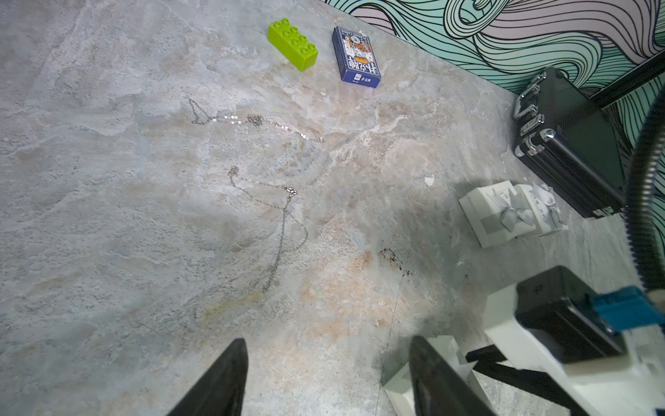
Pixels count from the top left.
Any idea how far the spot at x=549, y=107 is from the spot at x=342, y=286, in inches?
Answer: approximately 21.2 inches
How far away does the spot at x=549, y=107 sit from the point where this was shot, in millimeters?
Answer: approximately 451 millimeters
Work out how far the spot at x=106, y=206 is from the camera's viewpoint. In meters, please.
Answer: approximately 0.186 meters
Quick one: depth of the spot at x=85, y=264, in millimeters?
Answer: approximately 168 millimeters
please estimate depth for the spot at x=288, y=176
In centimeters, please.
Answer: approximately 25.5 centimeters
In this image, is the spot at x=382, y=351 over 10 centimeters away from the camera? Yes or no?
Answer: yes
